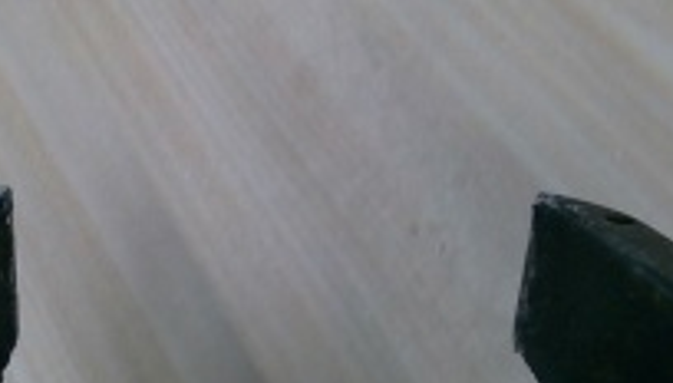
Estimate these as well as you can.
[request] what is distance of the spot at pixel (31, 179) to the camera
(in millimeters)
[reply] about 145 millimeters
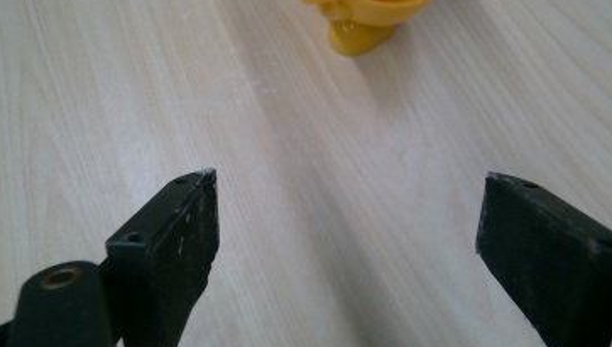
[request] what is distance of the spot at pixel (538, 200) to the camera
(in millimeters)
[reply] about 78 millimeters
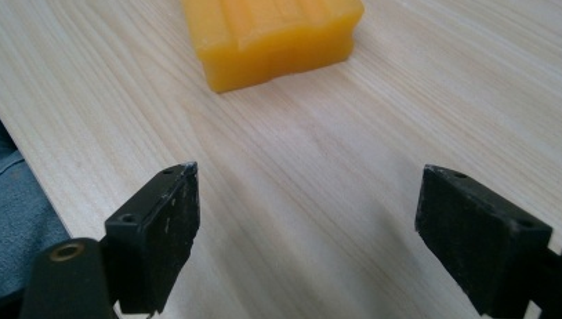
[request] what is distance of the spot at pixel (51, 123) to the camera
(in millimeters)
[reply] about 140 millimeters
